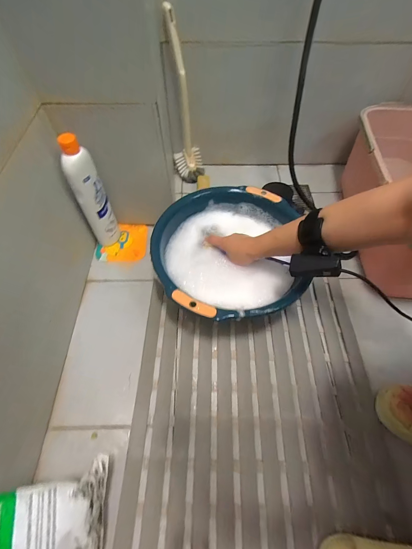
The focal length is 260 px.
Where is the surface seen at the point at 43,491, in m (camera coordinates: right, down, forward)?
(-0.203, 0.274, 0.310)

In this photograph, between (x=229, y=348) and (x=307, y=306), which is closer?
(x=229, y=348)

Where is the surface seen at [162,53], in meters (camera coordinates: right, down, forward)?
(-0.097, -0.489, 0.591)

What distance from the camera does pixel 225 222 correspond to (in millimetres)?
625

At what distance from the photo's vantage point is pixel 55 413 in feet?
1.464

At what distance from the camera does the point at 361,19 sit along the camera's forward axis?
22.46 inches

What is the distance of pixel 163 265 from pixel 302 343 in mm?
326

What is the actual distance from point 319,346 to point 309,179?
2.023ft

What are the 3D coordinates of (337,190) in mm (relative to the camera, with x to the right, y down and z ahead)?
(403, -254, 796)

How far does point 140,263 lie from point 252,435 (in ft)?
1.445

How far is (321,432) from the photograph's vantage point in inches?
17.32

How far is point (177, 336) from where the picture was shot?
52.7 centimetres

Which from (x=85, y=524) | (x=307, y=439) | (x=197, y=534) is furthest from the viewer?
(x=307, y=439)

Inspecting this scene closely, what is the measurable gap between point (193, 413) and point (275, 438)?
0.150 metres

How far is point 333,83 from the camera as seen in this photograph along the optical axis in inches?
27.71

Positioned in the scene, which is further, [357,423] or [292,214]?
[292,214]

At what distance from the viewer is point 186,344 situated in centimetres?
51.3

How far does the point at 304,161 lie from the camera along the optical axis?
85.7cm

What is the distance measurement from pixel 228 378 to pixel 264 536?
0.228m

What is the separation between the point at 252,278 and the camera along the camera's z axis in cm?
49.4

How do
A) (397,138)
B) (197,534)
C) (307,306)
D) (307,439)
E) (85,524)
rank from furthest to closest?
(397,138) > (307,306) > (307,439) > (197,534) > (85,524)

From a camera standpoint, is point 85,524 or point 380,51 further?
point 380,51

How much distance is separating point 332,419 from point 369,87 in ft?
2.718
